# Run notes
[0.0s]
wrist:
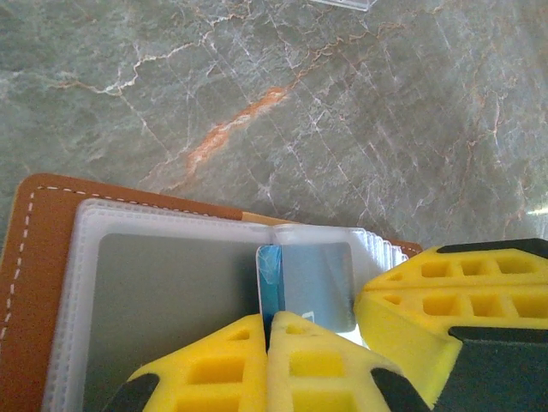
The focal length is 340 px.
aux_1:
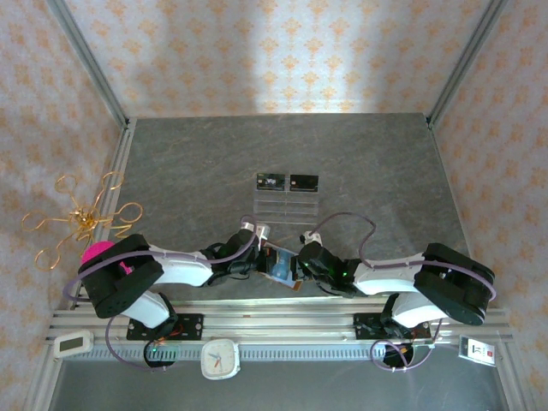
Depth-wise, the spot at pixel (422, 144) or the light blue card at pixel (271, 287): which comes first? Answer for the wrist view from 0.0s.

The light blue card at pixel (271, 287).

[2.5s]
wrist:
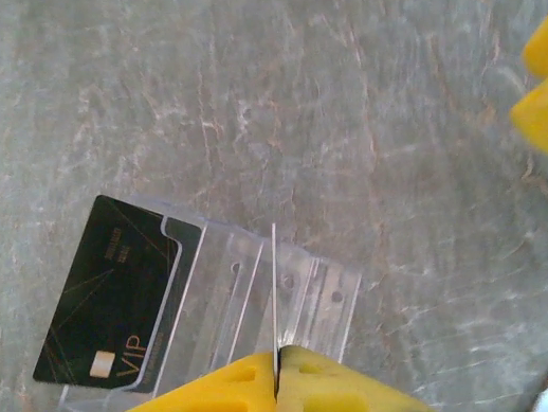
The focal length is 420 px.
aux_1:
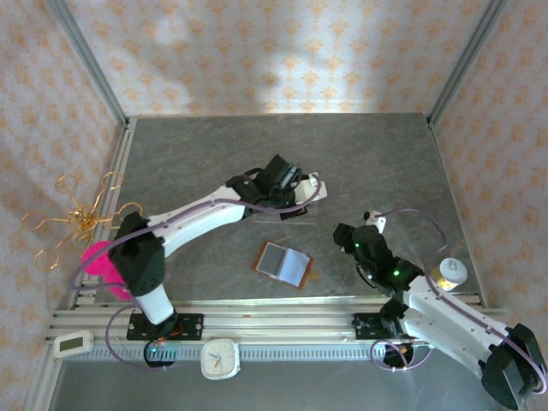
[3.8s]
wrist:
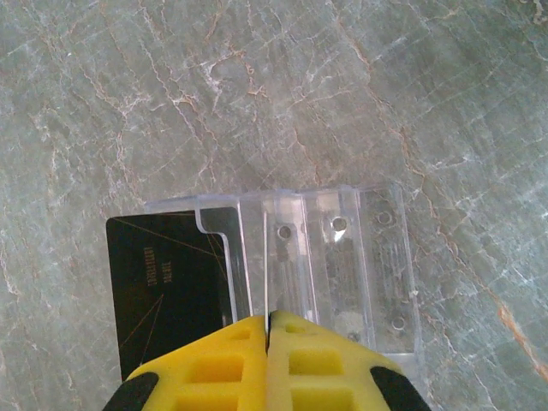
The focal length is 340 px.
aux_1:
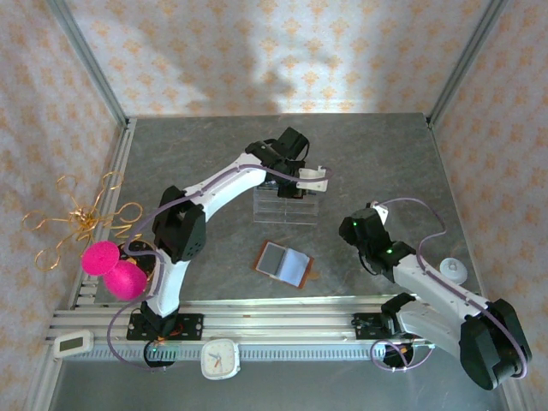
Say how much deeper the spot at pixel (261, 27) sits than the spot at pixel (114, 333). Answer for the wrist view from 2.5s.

~136 mm.

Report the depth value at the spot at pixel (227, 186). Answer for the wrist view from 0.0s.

~112 mm.

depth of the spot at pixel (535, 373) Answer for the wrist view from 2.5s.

~212 mm.

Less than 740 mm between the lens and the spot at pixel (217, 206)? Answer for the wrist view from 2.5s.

Yes.

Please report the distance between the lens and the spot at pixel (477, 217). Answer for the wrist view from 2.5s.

~242 mm.

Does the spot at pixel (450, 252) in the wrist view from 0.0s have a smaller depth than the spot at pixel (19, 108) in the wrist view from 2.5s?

Yes.

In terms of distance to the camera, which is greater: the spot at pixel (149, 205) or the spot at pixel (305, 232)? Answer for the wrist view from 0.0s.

The spot at pixel (305, 232).

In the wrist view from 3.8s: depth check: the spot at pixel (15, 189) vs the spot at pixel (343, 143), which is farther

The spot at pixel (15, 189).

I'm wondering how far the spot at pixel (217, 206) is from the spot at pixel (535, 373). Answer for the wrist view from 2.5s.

~215 mm.

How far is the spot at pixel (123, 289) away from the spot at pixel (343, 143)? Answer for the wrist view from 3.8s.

~146 mm.

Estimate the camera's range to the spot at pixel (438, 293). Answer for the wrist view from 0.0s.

~110 mm.

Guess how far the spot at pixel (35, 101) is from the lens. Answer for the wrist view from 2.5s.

~386 mm.

